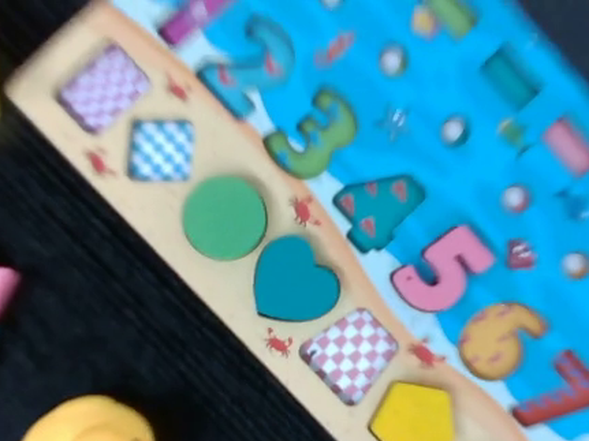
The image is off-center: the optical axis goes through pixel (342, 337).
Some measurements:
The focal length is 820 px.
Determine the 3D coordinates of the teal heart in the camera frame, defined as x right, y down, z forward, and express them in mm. (-20, -20, 344)
